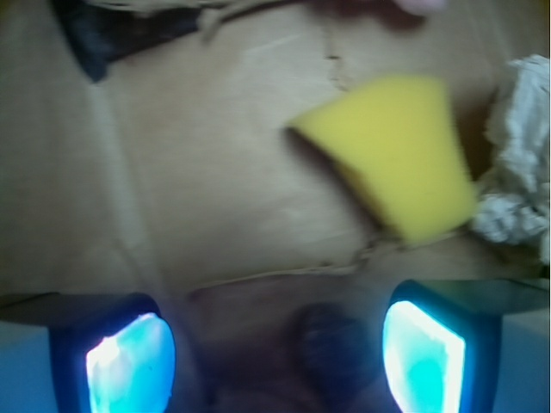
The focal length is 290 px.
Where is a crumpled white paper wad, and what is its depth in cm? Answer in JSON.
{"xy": [521, 155], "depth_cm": 7.5}
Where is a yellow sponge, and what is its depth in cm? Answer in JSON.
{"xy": [392, 155], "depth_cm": 8.6}
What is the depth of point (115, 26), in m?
0.107
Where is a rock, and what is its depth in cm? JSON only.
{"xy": [331, 348], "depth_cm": 9.9}
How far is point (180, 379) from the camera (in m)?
0.126
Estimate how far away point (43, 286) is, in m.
0.096
